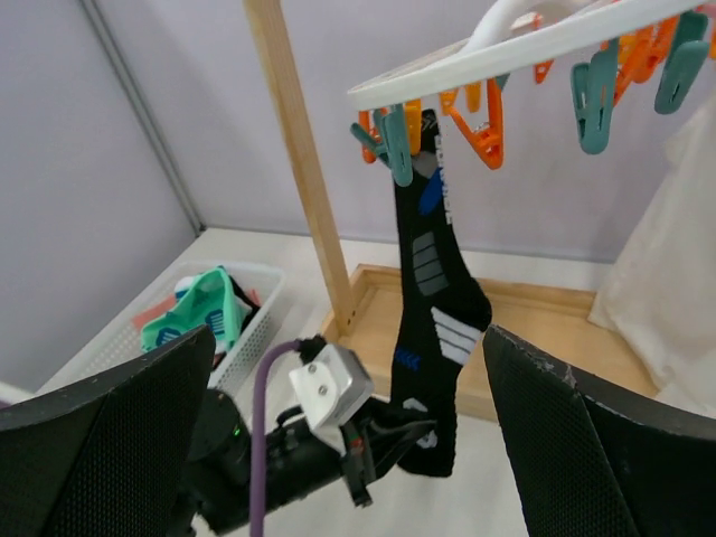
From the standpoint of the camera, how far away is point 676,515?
0.06 meters

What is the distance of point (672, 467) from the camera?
0.06 meters

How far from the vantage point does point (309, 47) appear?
78.4cm

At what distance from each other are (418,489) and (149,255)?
34.24 inches

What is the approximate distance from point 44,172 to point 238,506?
0.83 metres

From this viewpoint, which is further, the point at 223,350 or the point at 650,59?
the point at 223,350

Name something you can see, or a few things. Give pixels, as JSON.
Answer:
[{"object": "teal peg", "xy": [394, 147]}]

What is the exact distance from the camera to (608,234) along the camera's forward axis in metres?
0.79

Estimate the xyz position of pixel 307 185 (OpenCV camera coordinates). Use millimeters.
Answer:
(-67, -115, 581)

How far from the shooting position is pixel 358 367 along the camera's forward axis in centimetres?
30.3

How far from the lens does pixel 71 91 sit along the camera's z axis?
2.864ft

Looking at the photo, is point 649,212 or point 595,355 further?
point 595,355

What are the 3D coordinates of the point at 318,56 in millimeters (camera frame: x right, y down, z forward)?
(-72, -390, 788)

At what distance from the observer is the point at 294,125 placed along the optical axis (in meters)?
0.54

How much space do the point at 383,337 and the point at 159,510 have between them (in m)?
0.65

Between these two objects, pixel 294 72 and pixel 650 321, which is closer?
pixel 294 72

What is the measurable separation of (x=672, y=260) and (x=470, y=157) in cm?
37.7

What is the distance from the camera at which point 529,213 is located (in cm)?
82.5
